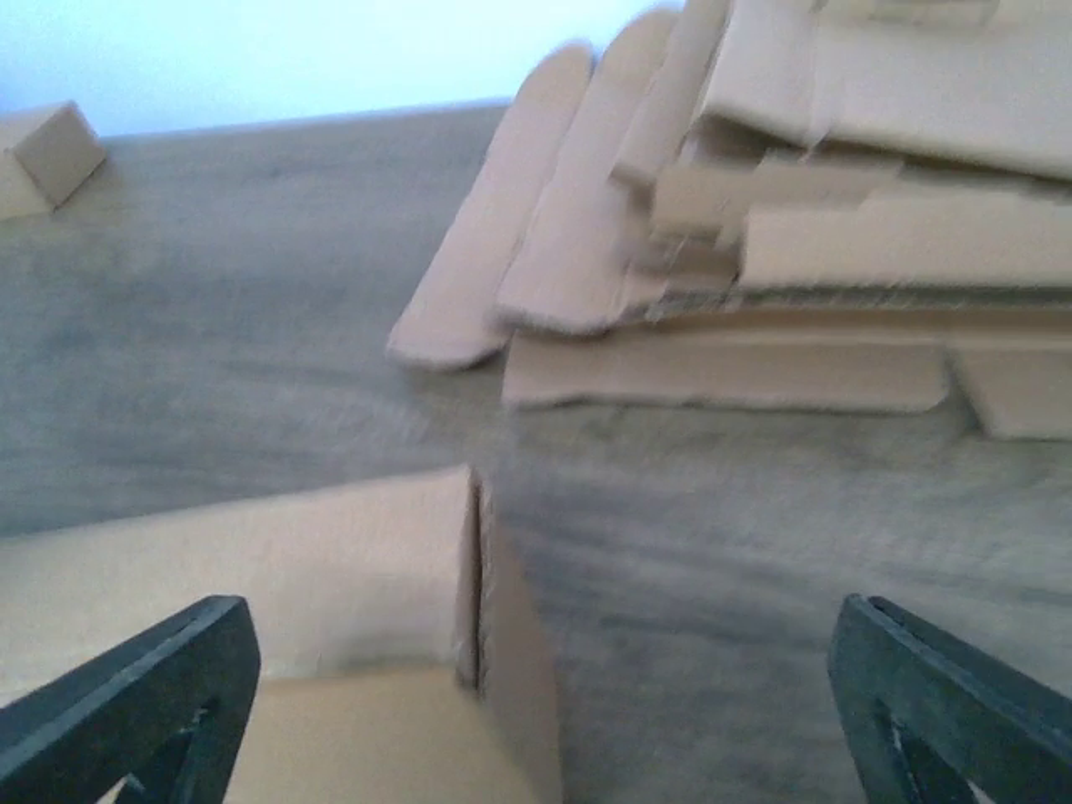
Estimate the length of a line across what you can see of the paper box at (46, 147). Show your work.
Real size ~ 8.3 cm
Edges: (41, 110), (55, 206)
Size in pixels = sqrt((55 - 41)**2 + (206 - 110)**2) = 97 px
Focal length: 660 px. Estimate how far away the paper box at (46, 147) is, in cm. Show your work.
Depth = focal length * real size / size in pixels = 660 * 8.3 / 97 = 56.5 cm
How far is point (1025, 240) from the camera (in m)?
0.21
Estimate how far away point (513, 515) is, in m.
0.24
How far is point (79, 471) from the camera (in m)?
0.31
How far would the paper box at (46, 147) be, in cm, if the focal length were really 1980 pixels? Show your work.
Depth = focal length * real size / size in pixels = 1980 * 8.3 / 97 = 169.4 cm
